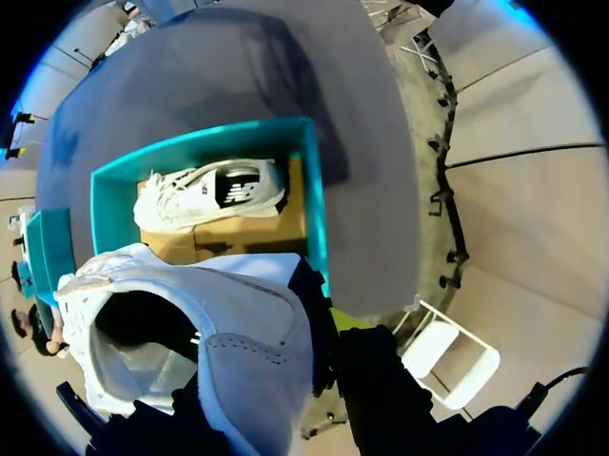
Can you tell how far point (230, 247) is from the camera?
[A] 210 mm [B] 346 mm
B

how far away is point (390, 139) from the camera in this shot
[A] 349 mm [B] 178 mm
A

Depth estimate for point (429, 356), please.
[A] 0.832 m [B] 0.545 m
A

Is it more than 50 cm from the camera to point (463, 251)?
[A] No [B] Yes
B

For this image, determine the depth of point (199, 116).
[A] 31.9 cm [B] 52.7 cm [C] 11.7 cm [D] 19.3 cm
A

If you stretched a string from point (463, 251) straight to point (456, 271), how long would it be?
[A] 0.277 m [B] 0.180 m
B

